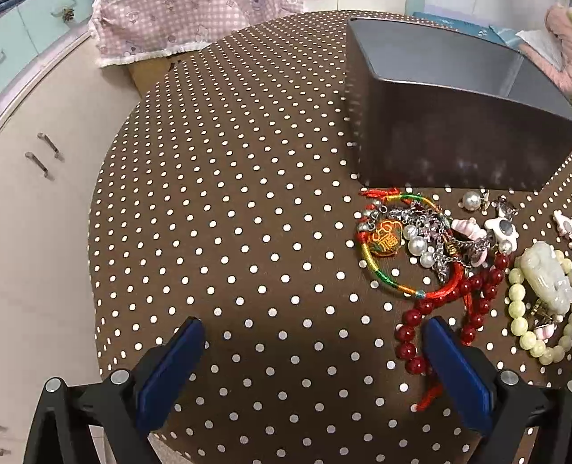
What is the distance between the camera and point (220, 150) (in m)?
0.178

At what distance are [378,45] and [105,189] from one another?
0.227m

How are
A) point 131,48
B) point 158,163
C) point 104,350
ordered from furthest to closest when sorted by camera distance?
point 131,48
point 158,163
point 104,350

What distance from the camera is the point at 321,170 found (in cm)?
15.8

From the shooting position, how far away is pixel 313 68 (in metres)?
0.223

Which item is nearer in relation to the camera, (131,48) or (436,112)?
(436,112)

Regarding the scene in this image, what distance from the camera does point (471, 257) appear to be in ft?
0.361

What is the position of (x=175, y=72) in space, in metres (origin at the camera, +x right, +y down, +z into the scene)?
(-0.135, -0.189, 0.264)

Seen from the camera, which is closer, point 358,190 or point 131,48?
point 358,190

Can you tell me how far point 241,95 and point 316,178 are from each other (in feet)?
0.386

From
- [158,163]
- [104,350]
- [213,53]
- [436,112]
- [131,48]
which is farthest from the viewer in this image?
[131,48]

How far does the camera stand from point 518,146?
10.3 cm

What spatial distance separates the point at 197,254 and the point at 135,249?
0.148 ft

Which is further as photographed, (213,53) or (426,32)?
(213,53)

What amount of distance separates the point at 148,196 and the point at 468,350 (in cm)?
19.5

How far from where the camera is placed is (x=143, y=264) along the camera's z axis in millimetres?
144

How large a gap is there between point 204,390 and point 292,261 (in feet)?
0.248

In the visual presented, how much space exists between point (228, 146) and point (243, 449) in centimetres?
17.8

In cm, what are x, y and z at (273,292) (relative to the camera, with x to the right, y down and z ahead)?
(-0.6, 2.8, 12.5)

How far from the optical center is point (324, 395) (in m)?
0.100

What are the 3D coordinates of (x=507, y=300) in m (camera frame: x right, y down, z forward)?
(0.115, 0.035, 0.104)

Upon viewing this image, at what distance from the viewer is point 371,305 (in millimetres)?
116

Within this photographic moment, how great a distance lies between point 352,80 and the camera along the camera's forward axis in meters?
0.141
